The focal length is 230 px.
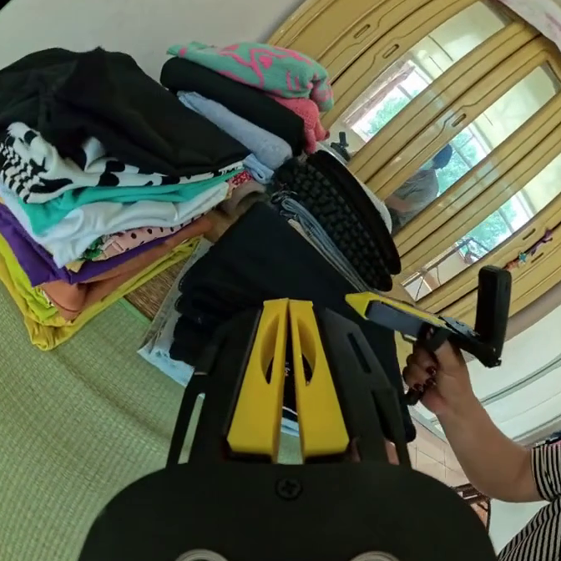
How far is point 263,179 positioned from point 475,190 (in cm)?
91.1

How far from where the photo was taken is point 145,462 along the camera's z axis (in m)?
0.185

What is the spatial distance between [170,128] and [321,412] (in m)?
0.285

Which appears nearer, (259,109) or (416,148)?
(259,109)

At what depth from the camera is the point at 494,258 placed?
2.833 ft

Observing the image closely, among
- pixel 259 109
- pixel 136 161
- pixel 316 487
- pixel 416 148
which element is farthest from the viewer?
pixel 416 148

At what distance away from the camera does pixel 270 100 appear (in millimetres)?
479

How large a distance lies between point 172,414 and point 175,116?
368 millimetres

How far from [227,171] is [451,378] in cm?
40.8

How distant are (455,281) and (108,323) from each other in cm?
134.1

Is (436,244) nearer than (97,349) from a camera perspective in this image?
No

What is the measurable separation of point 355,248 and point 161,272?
438 mm

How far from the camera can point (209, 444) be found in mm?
55

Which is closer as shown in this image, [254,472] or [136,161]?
[254,472]

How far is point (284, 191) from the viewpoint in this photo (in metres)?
0.599

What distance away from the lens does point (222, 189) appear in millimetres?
345

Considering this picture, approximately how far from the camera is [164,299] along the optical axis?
340mm

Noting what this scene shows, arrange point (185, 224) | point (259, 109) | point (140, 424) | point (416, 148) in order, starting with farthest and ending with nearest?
point (416, 148) → point (259, 109) → point (185, 224) → point (140, 424)

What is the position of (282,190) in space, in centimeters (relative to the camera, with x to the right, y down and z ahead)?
(0.5, -23.9, 60.3)

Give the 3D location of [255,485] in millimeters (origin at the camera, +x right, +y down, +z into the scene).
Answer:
(-7, 48, 42)

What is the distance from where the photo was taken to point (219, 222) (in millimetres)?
507

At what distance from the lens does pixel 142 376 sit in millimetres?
248

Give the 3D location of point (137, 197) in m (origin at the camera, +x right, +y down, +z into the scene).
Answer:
(-0.140, -0.085, 0.200)
